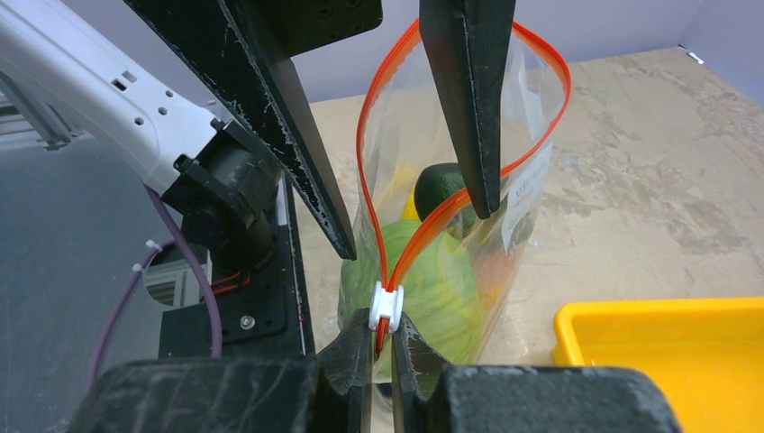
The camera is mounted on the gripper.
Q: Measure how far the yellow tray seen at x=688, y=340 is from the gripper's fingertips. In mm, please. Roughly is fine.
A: about 349 millimetres
